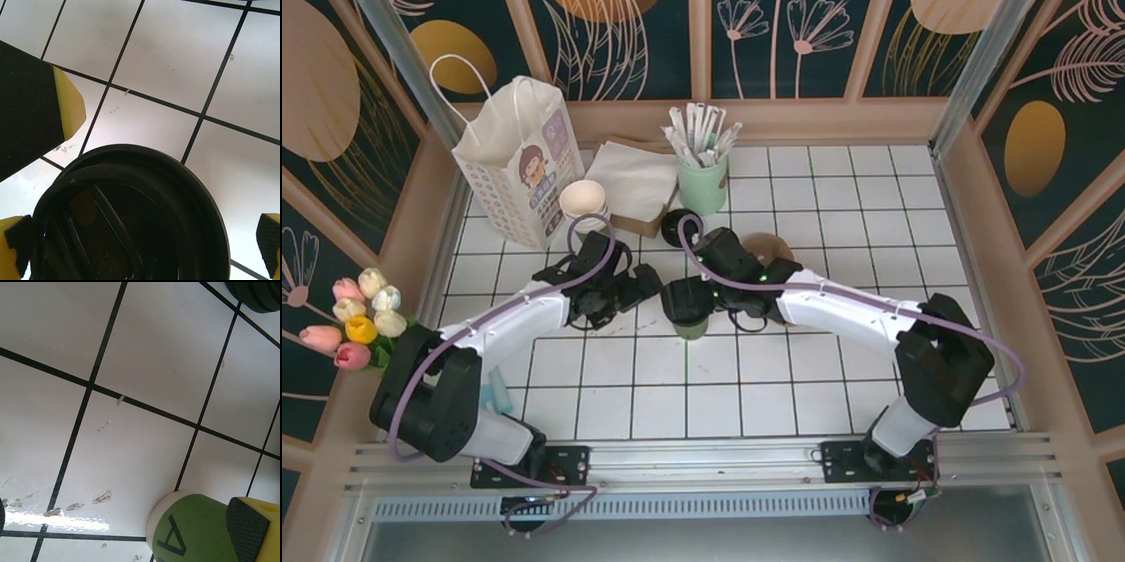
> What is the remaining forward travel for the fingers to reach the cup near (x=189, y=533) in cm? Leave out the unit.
3.2
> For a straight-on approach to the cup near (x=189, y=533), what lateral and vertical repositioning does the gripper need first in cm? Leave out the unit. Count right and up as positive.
[4.8, -5.7]
